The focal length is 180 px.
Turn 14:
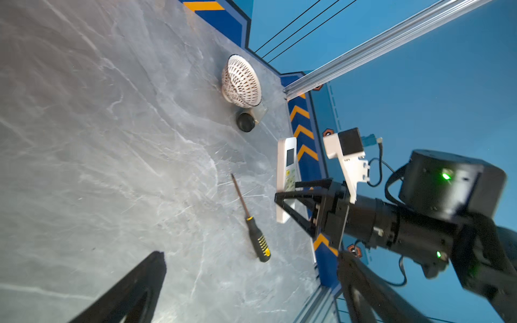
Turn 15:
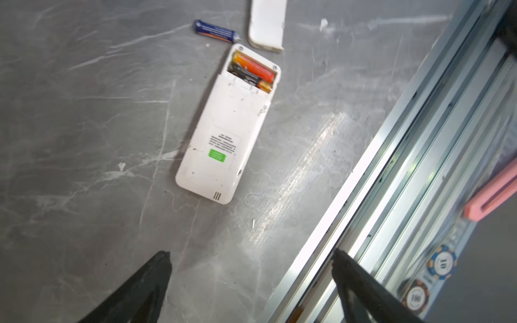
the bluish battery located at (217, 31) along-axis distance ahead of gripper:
5.8 inches
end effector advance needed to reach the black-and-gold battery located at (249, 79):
5.0 inches
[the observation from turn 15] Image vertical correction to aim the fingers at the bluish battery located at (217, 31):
Up
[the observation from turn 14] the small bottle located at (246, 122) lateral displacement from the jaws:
Left by 0.3 inches
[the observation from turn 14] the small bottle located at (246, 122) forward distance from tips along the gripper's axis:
14.2 inches
